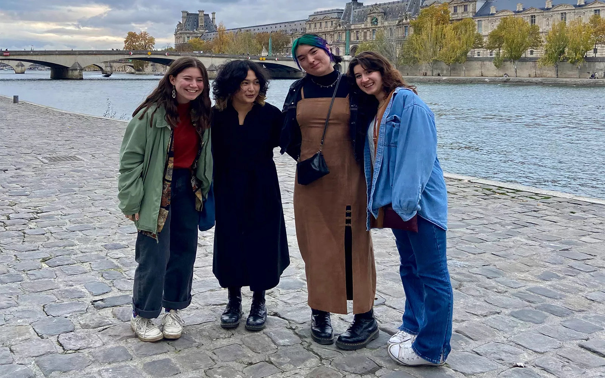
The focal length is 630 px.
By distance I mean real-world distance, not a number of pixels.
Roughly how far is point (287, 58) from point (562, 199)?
66990mm

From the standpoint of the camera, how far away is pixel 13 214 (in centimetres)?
633

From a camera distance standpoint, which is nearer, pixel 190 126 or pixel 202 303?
pixel 190 126

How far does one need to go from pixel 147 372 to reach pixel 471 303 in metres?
2.11

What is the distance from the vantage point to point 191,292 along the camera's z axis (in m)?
4.22

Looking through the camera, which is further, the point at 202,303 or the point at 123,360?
the point at 202,303

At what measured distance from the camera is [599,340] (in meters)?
3.48

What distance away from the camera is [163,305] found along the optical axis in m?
3.55

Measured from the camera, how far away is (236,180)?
11.5 ft

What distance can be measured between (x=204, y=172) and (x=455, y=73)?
72569 millimetres

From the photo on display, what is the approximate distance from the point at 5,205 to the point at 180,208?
4.20 metres

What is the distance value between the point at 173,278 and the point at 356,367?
1.13 meters

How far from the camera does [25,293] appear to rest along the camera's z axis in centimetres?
412

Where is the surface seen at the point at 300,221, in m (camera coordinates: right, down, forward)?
(-0.01, 0.18, 3.45)

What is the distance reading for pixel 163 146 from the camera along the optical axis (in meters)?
3.23

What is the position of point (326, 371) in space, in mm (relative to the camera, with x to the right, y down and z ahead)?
(120, 899, 3094)

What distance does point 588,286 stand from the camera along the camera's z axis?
4395 millimetres

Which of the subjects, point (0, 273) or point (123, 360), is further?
point (0, 273)

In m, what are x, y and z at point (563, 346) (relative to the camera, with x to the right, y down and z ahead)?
(1.41, 0.85, 3.39)

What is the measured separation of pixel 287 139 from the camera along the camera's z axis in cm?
334

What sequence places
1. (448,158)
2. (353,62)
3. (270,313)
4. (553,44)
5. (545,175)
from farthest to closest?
(553,44) → (448,158) → (545,175) → (270,313) → (353,62)

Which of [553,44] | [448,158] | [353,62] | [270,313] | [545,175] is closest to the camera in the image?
[353,62]

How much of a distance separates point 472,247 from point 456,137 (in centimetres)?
1426
